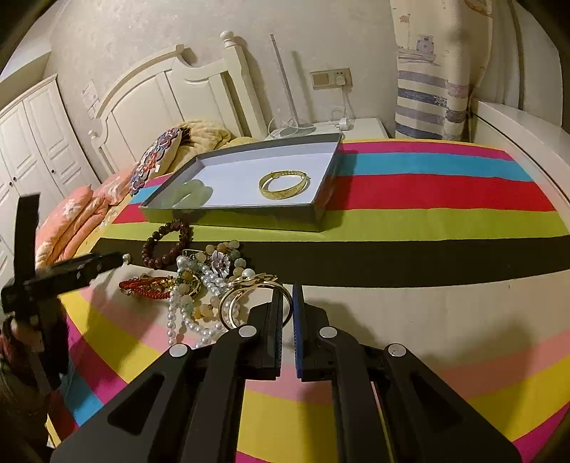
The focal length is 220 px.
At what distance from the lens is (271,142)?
333mm

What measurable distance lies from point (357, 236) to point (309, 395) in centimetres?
13.3

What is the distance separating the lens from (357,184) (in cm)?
24.0

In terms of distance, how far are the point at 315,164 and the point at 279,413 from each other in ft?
0.937

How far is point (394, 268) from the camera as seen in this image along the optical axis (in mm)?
152

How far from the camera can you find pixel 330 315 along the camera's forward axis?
0.142m

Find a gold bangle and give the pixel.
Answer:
[246, 303]

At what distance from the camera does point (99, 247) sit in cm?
32.9

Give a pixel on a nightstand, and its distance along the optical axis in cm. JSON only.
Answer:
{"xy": [356, 126], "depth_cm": 76.8}

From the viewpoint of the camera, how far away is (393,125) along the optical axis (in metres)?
0.826

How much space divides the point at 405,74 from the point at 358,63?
1.077 ft

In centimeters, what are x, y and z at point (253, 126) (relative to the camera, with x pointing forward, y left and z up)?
(96.5, 16.1, 52.7)

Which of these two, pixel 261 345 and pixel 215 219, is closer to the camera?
pixel 261 345

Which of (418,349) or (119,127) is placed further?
(119,127)

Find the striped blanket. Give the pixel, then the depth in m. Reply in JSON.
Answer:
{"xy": [427, 221], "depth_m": 0.174}

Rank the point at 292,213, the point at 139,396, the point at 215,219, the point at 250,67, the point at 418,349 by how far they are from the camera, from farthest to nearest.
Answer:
the point at 250,67 > the point at 215,219 > the point at 292,213 > the point at 418,349 > the point at 139,396

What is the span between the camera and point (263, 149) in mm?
347

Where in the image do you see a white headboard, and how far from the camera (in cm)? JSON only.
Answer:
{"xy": [171, 93], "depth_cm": 89.1}

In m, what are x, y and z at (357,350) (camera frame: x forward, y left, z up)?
(0.063, -0.023, -0.038)

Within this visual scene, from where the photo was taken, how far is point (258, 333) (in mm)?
75

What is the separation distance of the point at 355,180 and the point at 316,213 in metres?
0.092
